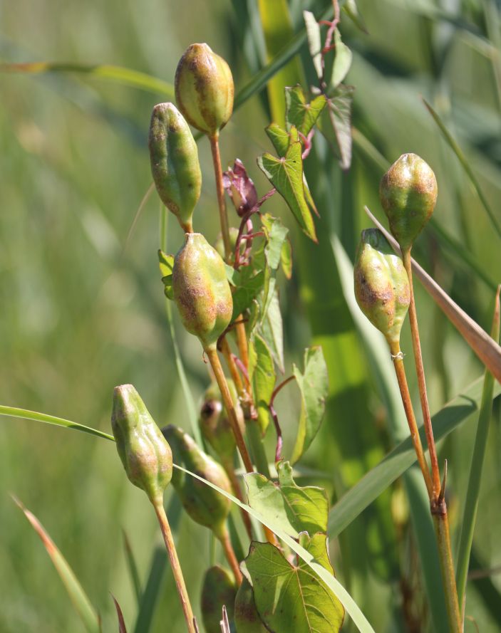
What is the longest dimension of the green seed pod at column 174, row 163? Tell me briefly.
Roughly 40 millimetres.
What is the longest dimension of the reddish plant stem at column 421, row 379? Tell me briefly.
Roughly 75 millimetres.
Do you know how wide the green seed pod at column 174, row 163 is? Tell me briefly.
Probably around 14 millimetres.
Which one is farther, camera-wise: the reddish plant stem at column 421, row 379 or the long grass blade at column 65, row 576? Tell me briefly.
I'd go with the long grass blade.
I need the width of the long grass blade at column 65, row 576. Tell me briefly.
Probably around 5 millimetres.
